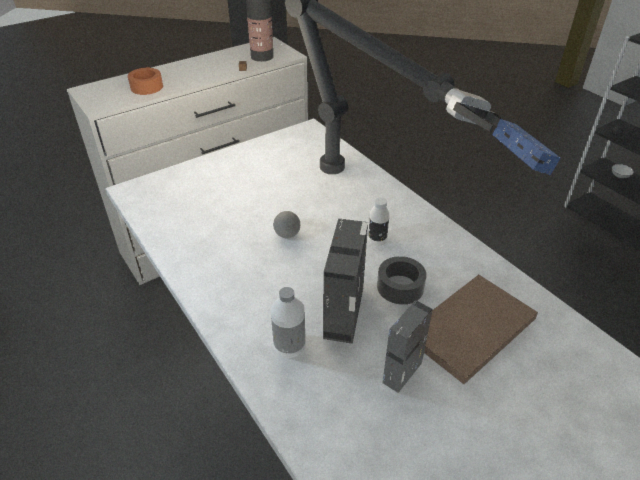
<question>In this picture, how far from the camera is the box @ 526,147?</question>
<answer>Somewhere near 1.14 m.</answer>
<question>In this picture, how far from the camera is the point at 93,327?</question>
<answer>Somewhere near 2.11 m.</answer>
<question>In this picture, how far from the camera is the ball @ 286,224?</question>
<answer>Somewhere near 1.39 m.</answer>
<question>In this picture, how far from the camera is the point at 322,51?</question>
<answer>Somewhere near 1.47 m.</answer>
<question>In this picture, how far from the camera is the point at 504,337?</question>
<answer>Somewhere near 1.16 m.</answer>
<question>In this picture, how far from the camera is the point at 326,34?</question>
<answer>Somewhere near 4.33 m.</answer>
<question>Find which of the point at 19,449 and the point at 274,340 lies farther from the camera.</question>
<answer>The point at 19,449 is further away.</answer>
